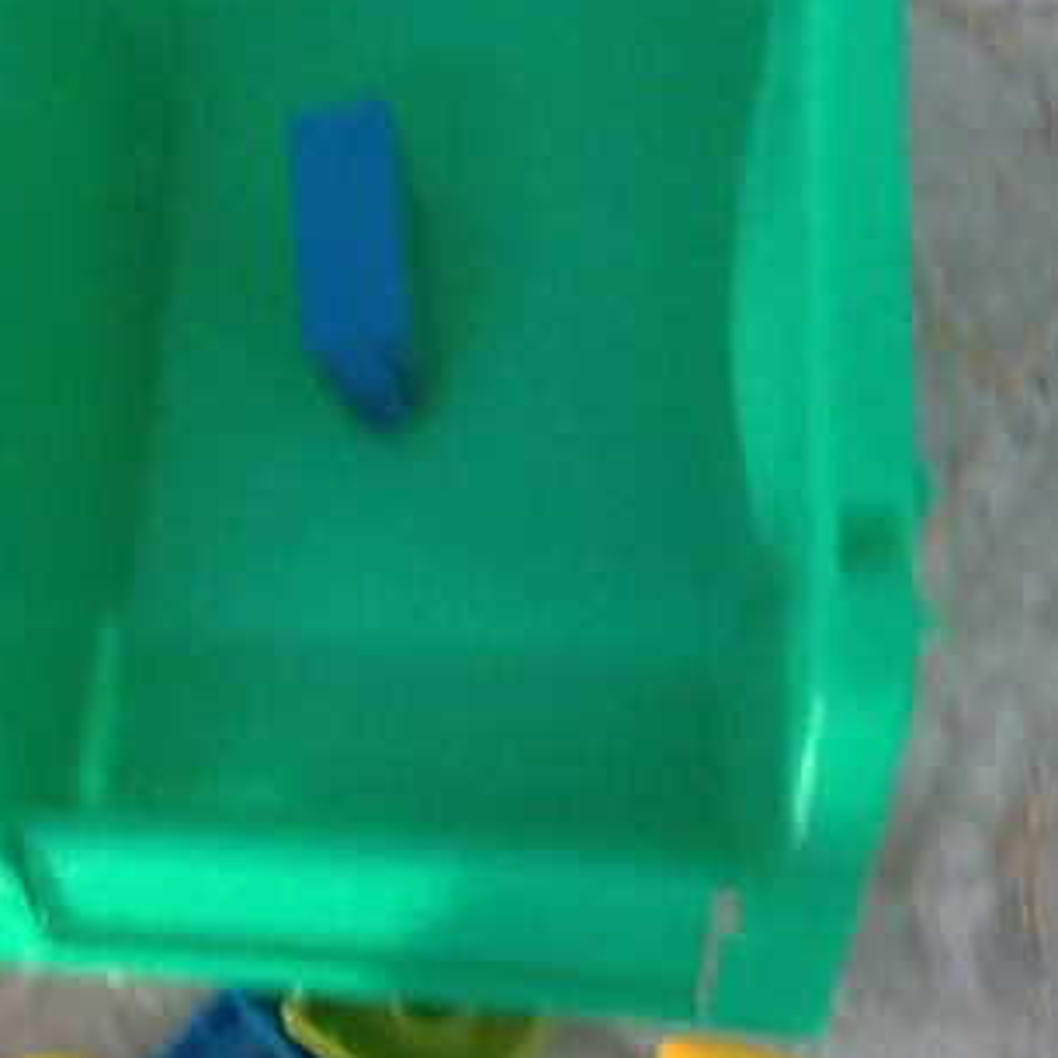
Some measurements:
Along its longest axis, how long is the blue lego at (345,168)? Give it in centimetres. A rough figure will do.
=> 5
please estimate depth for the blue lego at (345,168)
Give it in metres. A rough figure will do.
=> 0.20
